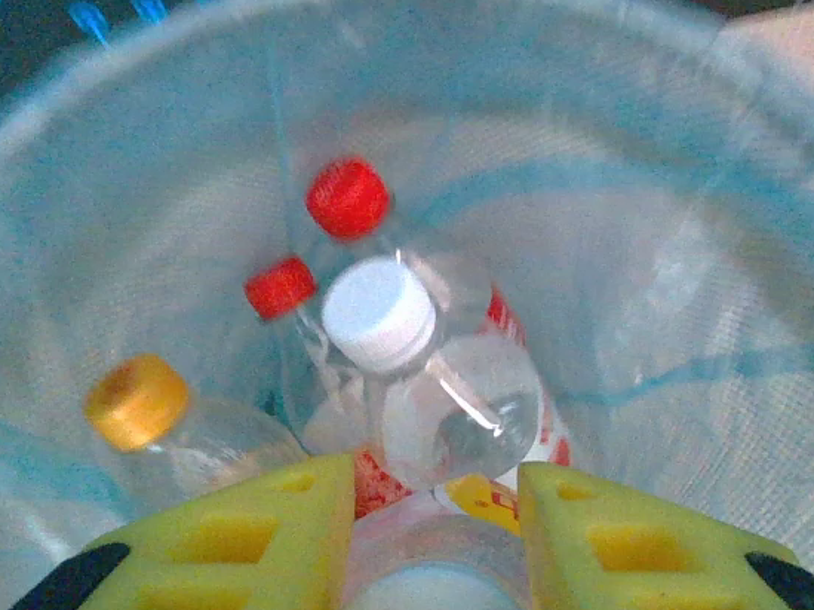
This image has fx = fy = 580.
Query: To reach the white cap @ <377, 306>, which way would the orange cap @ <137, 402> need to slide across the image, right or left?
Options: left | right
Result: right
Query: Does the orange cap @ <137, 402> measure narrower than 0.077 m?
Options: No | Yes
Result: Yes
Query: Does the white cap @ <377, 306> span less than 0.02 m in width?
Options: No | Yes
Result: No
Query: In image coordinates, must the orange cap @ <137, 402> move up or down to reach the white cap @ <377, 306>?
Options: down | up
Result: up
